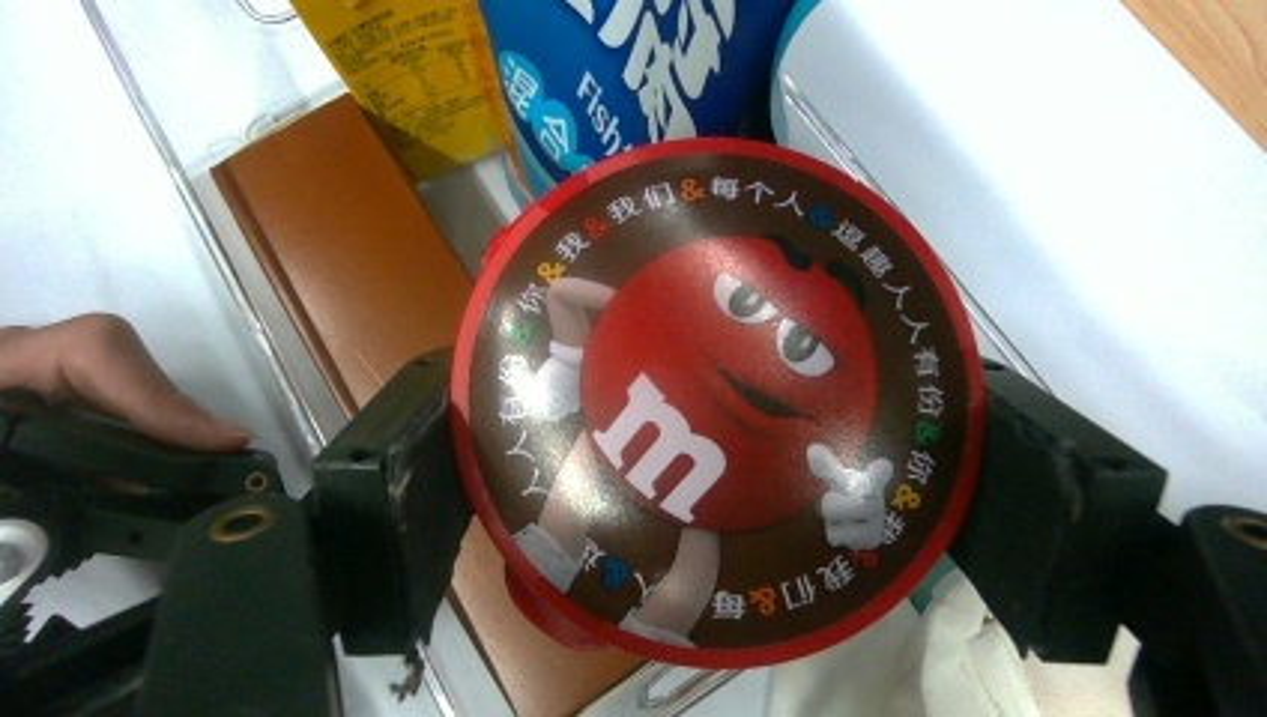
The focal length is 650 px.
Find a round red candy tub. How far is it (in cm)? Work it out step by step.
Pixel: (718, 395)
Opposite edges: (452, 403), (984, 403)
Apparent span = 984 - 452 = 532 px
Real span ≈ 6.6 cm
Distance from the camera = focal length * real span / apparent span = 650 * 6.6 / 532 = 8.1 cm
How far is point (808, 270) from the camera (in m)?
0.081
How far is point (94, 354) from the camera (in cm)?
16.3
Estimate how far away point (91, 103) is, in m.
0.272
